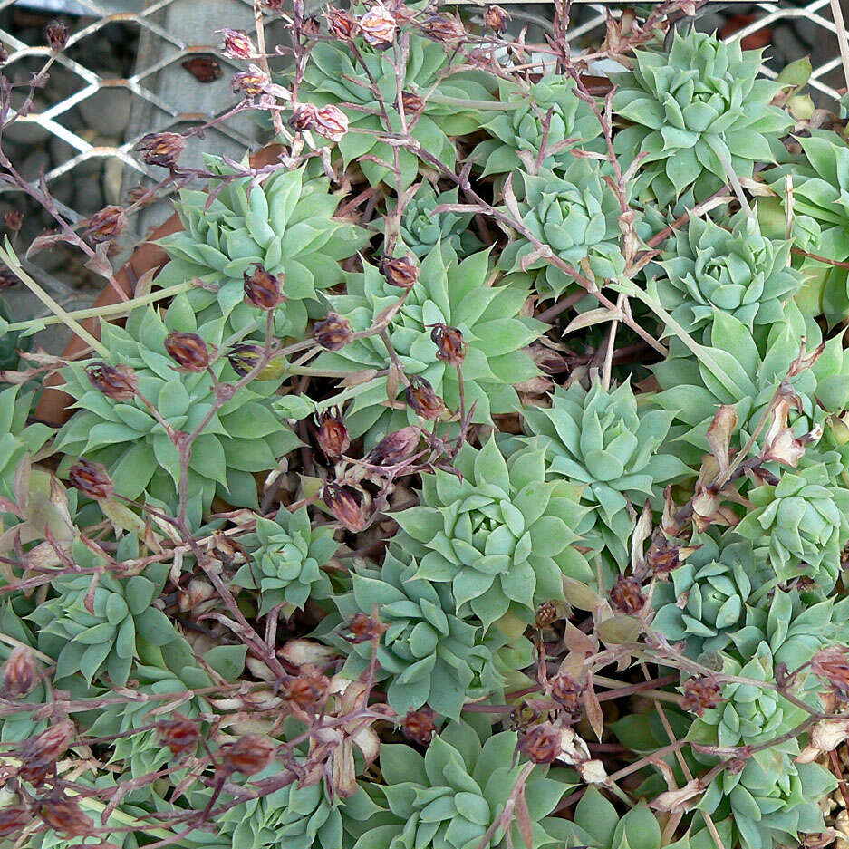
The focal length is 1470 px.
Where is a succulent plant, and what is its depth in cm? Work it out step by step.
Pixel: (181, 409)
Edges: (66, 368), (271, 467)
Span in the image = sqrt((271 - 66)**2 + (467 - 368)**2) = 228 px
True span ~ 6.2 cm
Depth = focal length * true span / span in the image = 1470 * 6.2 / 228 = 40.0 cm
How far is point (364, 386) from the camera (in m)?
0.39
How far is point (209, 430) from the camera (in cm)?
39.2
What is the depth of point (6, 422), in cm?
40.0
